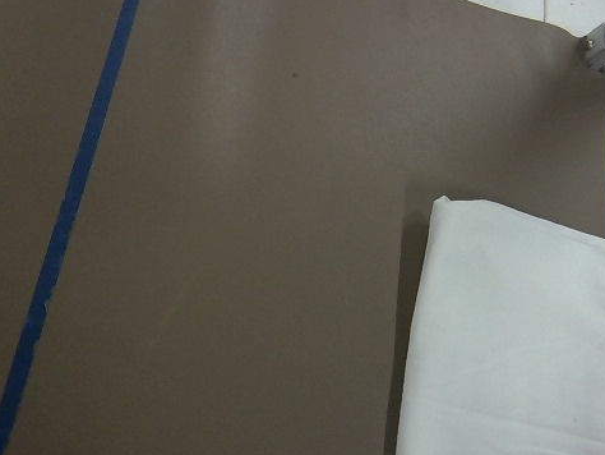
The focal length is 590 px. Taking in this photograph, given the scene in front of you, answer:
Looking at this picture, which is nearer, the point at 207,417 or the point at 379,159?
the point at 207,417

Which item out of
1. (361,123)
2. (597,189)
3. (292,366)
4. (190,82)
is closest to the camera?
(292,366)

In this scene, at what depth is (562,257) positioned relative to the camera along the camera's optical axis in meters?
0.449

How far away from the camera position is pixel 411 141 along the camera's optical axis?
0.438m

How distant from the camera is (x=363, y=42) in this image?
0.449 m

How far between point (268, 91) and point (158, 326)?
177 mm

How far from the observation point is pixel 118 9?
1.314ft

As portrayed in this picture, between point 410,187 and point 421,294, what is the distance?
7.8 centimetres

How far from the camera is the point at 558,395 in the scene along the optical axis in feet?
1.365

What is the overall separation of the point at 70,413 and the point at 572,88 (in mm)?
449

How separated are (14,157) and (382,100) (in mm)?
252

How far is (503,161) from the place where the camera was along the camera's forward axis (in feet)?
1.497

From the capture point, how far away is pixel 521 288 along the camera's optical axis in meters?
0.431

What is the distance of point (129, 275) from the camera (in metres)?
0.357

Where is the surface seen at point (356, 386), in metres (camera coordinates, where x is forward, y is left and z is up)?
(0.378, -0.034, -0.101)

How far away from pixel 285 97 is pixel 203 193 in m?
0.094

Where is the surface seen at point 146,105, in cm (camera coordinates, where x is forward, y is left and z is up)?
(38.9, 10.2, 8.0)

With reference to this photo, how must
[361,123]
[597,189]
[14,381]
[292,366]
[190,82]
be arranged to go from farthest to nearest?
[597,189], [361,123], [190,82], [292,366], [14,381]

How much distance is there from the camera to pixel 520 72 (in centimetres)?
48.5

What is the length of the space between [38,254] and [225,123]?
144 millimetres

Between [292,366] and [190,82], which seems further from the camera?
[190,82]

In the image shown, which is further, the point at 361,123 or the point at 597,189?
the point at 597,189

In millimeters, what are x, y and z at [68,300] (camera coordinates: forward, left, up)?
(344, 135, -42)
